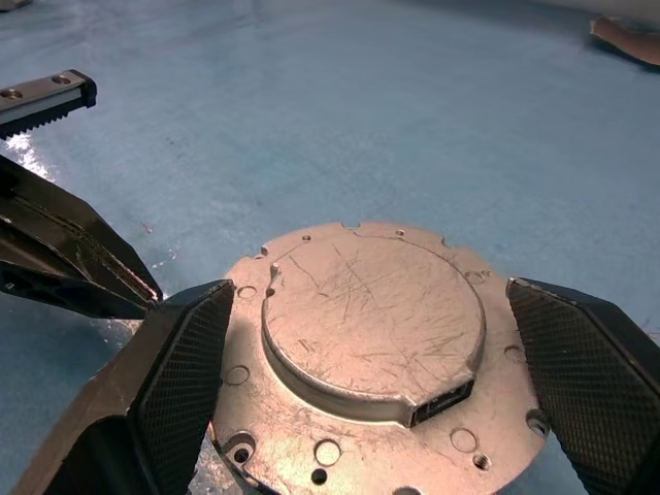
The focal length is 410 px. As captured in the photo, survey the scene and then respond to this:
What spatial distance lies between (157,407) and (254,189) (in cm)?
18.1

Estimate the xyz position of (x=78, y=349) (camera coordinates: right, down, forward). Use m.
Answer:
(-0.097, 0.040, 0.159)

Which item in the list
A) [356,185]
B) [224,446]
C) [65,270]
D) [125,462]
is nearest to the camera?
[125,462]

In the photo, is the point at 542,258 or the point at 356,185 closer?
the point at 542,258

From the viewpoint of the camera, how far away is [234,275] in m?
0.115

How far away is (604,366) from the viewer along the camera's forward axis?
67mm

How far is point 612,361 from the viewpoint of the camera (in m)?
0.066

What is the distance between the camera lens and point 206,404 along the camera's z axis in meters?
0.082

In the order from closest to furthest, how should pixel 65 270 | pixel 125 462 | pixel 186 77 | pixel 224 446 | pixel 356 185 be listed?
pixel 125 462 < pixel 224 446 < pixel 65 270 < pixel 356 185 < pixel 186 77

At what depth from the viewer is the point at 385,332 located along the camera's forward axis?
0.091 metres

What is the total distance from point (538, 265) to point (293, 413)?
0.147 meters

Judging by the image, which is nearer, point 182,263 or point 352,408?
point 352,408

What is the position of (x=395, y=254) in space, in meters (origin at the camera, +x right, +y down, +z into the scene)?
(0.019, 0.002, 0.110)

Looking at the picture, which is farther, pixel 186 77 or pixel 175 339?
pixel 186 77

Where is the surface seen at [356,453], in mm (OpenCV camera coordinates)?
(6, 39, 77)

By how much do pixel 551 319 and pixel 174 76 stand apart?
14.80 inches

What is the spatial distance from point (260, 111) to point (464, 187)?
6.48 inches

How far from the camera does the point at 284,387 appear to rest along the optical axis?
89 mm

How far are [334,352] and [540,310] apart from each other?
4.4cm

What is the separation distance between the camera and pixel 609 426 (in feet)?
0.214

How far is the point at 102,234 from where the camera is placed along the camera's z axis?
121mm

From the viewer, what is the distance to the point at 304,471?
0.242 ft
